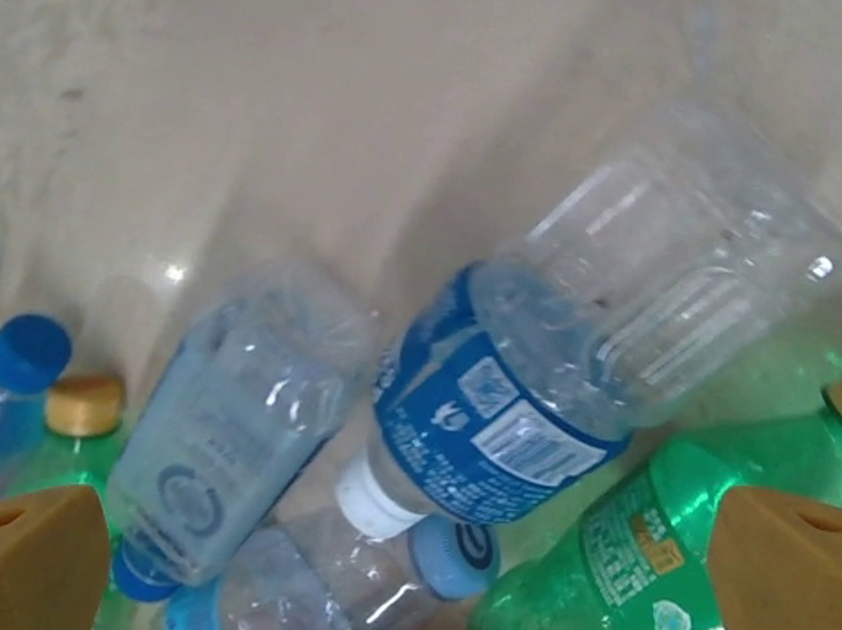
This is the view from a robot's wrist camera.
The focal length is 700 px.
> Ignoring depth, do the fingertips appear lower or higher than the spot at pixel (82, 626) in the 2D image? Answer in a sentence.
The fingertips are higher in the 2D image.
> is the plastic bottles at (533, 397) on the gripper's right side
yes
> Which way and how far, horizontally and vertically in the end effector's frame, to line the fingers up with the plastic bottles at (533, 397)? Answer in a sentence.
In the gripper frame, pointing the fingers straight at the plastic bottles at (533, 397) calls for a shift of 2.9 cm to the right and 3.1 cm down.
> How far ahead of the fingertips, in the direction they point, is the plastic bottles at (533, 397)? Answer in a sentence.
The forward offset of the plastic bottles at (533, 397) from the gripper's fingertips along the gripper's pointing direction is 6.7 cm.
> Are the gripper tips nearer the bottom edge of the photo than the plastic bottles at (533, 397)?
Yes.
